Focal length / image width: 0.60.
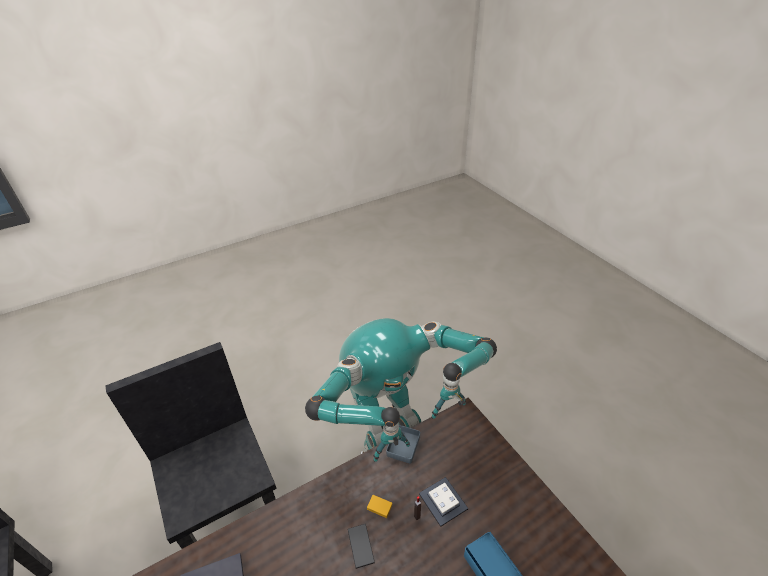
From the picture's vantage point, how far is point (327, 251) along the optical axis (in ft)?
15.404

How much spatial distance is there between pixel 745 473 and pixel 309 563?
2663 mm

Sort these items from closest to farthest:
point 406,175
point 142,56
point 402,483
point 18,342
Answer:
point 402,483
point 142,56
point 18,342
point 406,175

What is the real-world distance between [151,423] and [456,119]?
4493 millimetres

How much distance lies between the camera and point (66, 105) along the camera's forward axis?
137.82 inches

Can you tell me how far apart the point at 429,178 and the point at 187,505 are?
4.422 metres

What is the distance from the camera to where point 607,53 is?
3766mm

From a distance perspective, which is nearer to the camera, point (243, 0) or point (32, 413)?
point (32, 413)

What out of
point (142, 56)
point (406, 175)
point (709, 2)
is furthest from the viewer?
point (406, 175)

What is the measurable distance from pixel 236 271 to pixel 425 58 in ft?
9.329

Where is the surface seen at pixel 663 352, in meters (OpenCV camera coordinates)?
(2.120, 0.489, 3.587)

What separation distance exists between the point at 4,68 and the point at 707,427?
5269mm

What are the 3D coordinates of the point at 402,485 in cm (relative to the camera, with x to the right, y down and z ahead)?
(8.0, 85.1, 203.8)

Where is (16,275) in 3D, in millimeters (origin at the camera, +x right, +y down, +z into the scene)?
(-3082, -105, 3967)

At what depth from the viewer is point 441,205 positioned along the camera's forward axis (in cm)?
533.4

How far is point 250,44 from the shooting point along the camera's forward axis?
12.799 feet

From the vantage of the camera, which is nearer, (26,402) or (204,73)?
(26,402)

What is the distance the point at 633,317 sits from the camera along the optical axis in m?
3.885

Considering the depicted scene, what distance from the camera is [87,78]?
3475 millimetres

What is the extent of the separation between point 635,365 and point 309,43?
374.8 centimetres

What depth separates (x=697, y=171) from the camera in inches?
136.67

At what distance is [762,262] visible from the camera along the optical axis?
10.822ft
